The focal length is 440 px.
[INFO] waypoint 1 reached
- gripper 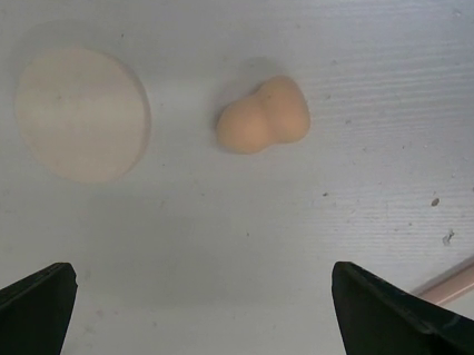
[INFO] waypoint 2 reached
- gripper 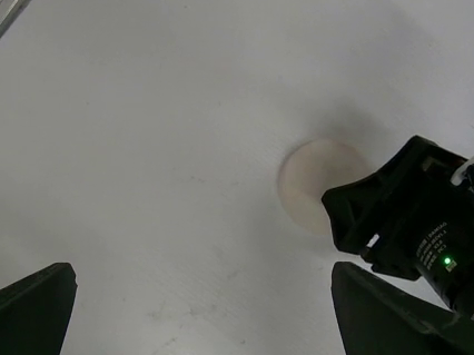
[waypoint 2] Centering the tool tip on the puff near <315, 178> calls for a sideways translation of 4 in to the right.
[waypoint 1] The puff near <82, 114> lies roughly 7 in from the fingertips.
